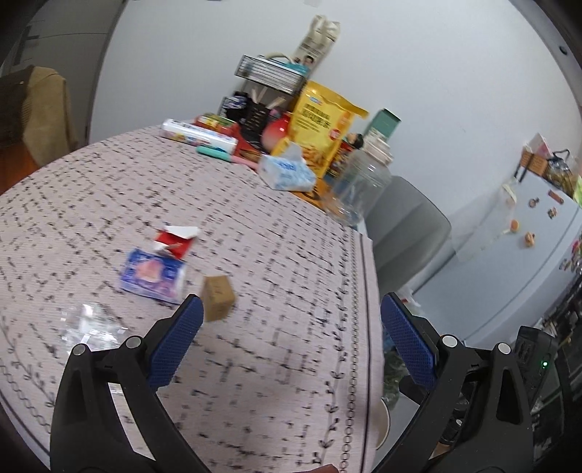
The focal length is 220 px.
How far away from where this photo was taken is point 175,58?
779 millimetres

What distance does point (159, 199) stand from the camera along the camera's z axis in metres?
0.313

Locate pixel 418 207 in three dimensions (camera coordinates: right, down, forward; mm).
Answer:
(508, -104, 784)

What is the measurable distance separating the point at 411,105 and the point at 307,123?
526 mm

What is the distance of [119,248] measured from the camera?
0.710 feet

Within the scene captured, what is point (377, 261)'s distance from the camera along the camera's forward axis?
828 mm

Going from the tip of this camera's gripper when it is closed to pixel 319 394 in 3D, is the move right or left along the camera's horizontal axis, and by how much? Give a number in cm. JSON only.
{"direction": "right", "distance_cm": 3.3}

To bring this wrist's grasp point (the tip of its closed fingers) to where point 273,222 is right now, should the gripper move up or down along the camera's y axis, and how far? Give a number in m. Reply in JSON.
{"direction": "up", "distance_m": 0.055}

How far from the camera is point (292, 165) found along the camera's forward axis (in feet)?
1.704

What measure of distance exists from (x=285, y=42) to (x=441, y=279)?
1427 mm

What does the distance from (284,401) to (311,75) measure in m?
1.026

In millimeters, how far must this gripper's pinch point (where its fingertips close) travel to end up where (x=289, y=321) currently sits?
160

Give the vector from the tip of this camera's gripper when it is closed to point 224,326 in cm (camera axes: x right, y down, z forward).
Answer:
(-7.2, 6.8, 9.3)

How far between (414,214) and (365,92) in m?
0.542

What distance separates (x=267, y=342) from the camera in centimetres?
23.3

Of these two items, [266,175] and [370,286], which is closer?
[370,286]

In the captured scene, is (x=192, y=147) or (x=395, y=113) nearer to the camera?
(x=192, y=147)

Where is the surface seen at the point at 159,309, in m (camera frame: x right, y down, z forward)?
(-0.139, 0.081, 0.197)

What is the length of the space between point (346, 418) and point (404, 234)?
71.7 centimetres

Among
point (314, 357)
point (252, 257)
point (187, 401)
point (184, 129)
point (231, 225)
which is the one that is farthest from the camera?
point (184, 129)

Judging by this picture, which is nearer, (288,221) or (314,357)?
(314,357)

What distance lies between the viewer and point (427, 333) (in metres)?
0.072

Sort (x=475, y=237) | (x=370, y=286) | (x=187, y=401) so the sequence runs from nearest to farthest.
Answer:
(x=187, y=401)
(x=370, y=286)
(x=475, y=237)

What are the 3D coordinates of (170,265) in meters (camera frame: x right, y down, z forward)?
(-0.134, 0.035, 0.222)

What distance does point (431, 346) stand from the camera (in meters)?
0.064

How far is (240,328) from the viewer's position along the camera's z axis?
230 mm

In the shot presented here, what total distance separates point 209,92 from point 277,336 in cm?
107.7
